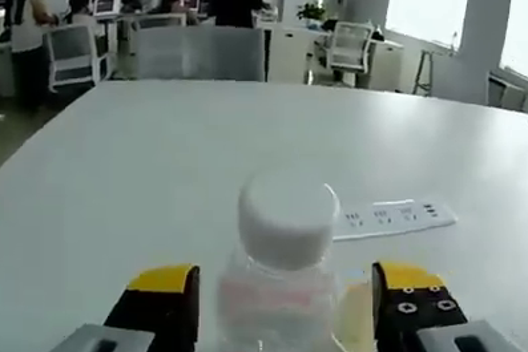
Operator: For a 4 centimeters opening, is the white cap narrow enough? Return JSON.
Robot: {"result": true}
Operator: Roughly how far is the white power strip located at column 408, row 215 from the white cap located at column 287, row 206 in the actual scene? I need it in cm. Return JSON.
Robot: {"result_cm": 32.6}
